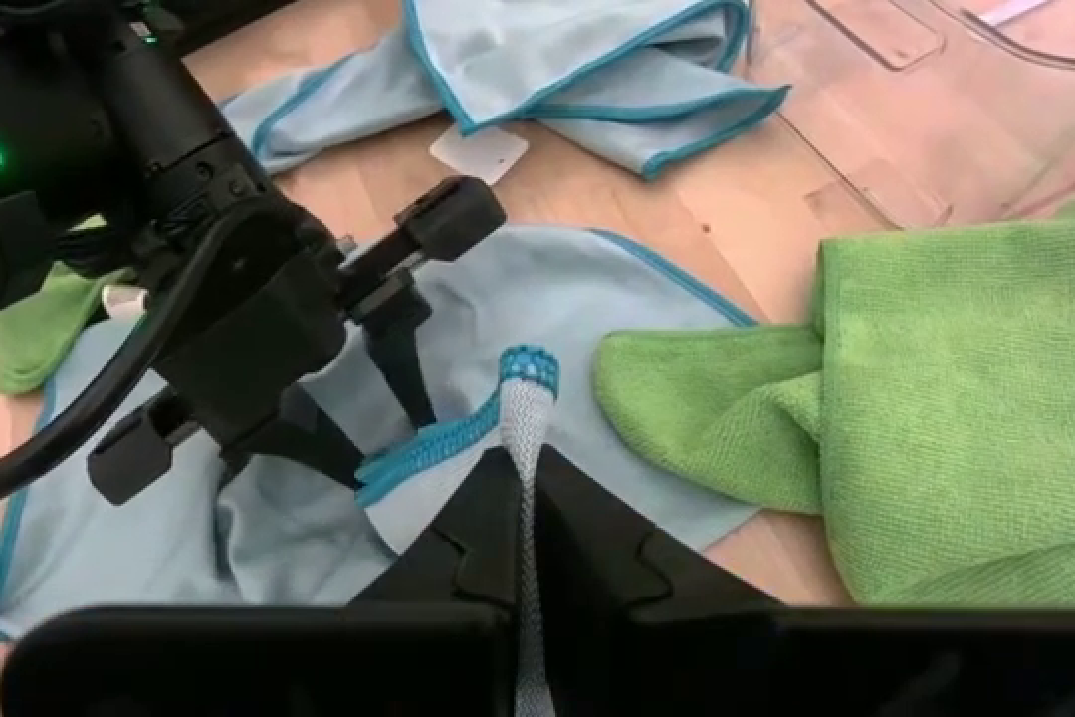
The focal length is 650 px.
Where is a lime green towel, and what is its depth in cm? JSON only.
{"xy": [890, 417], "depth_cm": 21.8}
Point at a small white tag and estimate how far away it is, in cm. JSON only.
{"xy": [478, 156], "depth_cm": 35.4}
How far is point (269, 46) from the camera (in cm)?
43.4
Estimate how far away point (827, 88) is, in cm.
32.3
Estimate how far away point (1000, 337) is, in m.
0.226
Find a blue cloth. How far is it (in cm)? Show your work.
Location: (606, 68)
Opposite edges: (253, 89), (787, 89)
Size in pixels = 787 − 253 = 534 px
Physical size ≈ 29.8 cm
Distance = focal length × physical size ÷ size in pixels = 650 × 29.8 ÷ 534 = 36.3 cm
